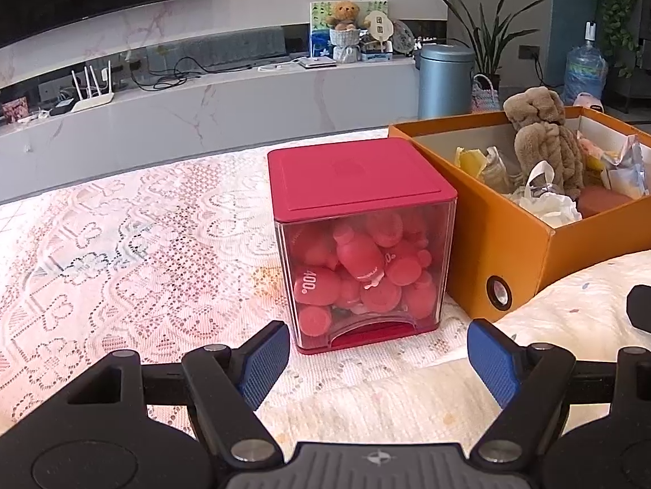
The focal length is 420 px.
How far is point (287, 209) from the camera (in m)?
0.242
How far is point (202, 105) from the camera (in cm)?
155.9
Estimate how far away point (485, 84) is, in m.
1.930
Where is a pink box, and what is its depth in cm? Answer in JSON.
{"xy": [362, 213], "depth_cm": 25.0}
